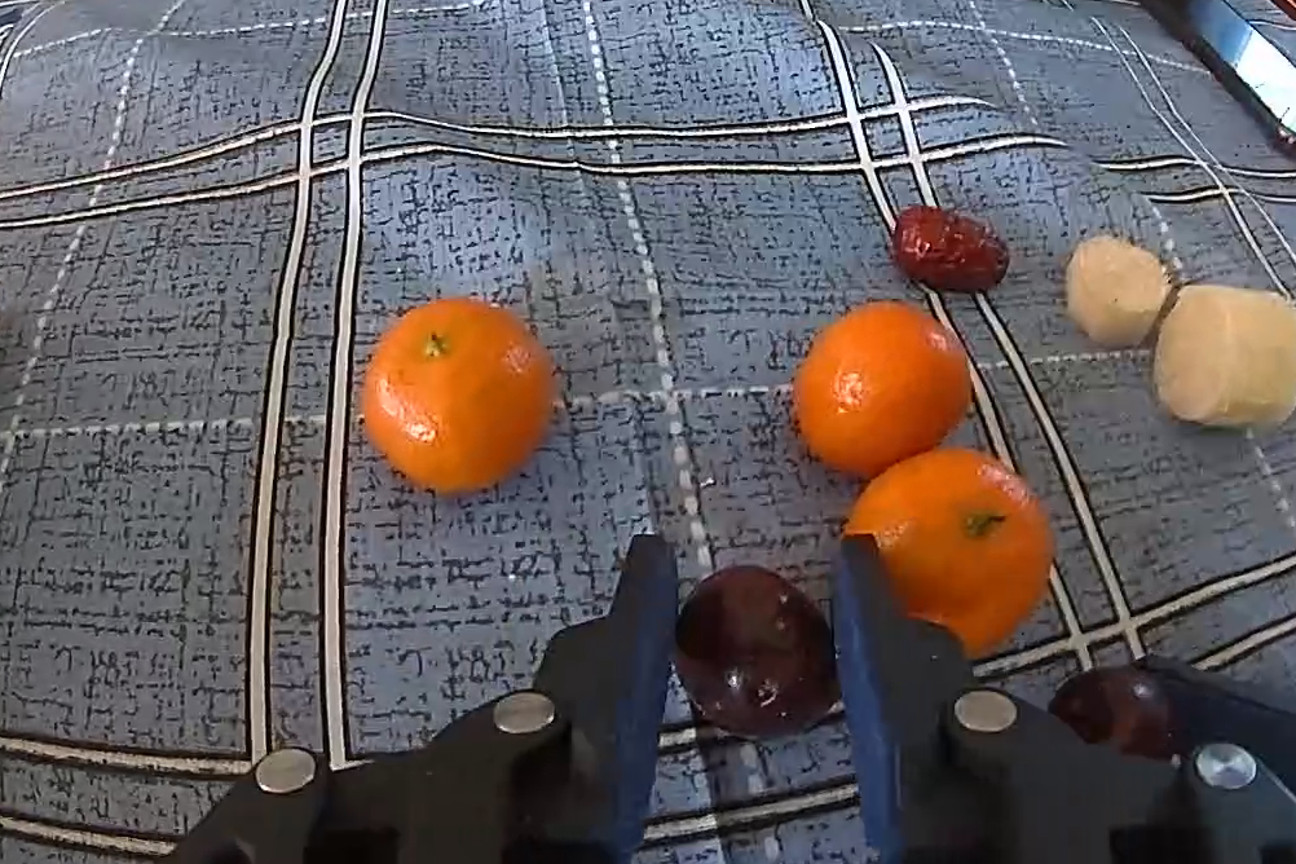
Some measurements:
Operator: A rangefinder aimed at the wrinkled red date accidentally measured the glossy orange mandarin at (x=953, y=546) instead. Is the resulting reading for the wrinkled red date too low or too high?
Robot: too low
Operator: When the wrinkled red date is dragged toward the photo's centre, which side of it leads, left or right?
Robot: left
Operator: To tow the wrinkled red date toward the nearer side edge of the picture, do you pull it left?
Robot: no
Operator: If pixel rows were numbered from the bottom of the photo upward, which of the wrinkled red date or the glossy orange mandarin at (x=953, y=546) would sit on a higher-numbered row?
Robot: the wrinkled red date
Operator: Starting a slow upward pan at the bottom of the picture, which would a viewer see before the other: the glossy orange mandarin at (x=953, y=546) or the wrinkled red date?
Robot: the glossy orange mandarin
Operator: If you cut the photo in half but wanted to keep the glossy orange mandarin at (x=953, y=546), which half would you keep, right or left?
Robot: right
